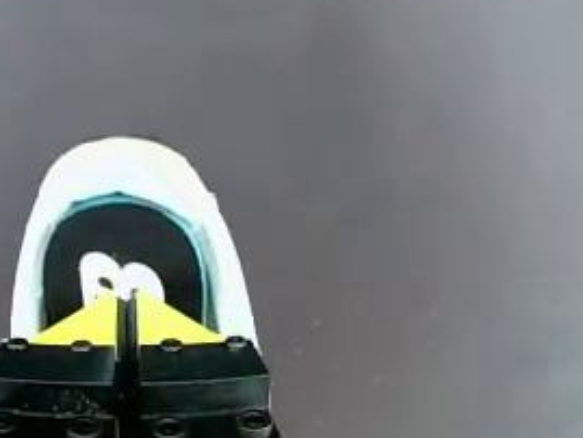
Is the spot at pixel (308,24) less than 70 cm away from where the picture was taken? Answer: Yes
Tell me how far it is between the spot at pixel (308,24) and the spot at pixel (263,233). Answer: About 14.8 cm
How far off is the spot at pixel (57,380) from the spot at pixel (456,330)? Answer: About 26.7 cm
Depth to the spot at pixel (263,233), please. Answer: About 26.2 cm
Out of the spot at pixel (27,124) and the spot at pixel (395,241), which one is the farther away? Answer: The spot at pixel (395,241)
If I'm looking through this camera, how far away is the spot at pixel (57,380)? Answer: About 7.4 cm
